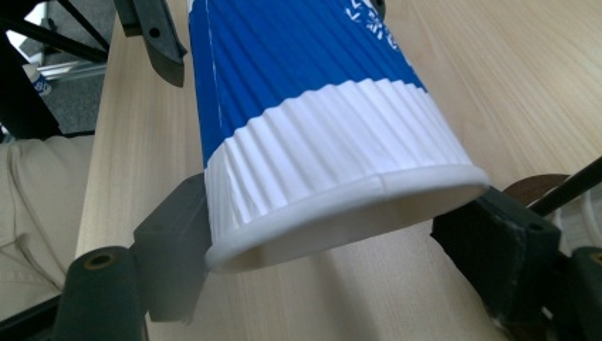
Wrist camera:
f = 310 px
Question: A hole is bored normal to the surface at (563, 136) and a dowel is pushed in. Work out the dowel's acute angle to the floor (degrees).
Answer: 90

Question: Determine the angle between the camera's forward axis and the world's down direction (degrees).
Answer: 31

